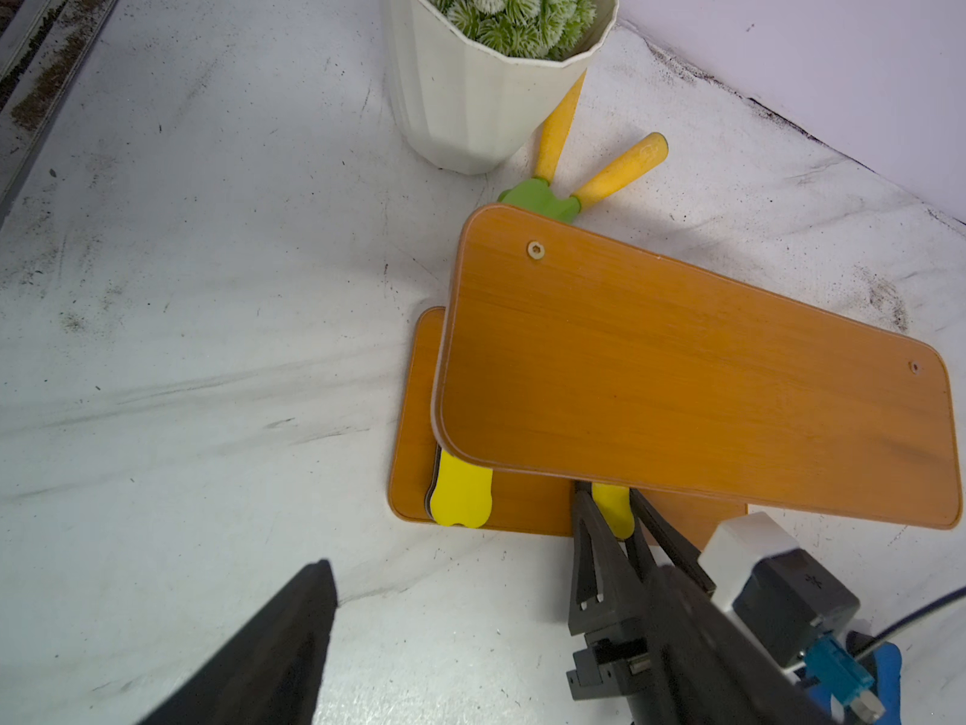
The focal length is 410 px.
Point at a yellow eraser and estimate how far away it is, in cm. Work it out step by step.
Position in the image: (462, 489)
Endpoints: (434, 485), (491, 499)
Size in pixels = √((491 - 434)² + (499 - 485)²) = 59 px
Actual size ≈ 3.7 cm
Depth = focal length · actual size / size in pixels = 410 · 3.7 / 59 = 25.7 cm
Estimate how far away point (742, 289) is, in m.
0.198
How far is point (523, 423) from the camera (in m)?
0.151
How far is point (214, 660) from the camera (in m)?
0.067
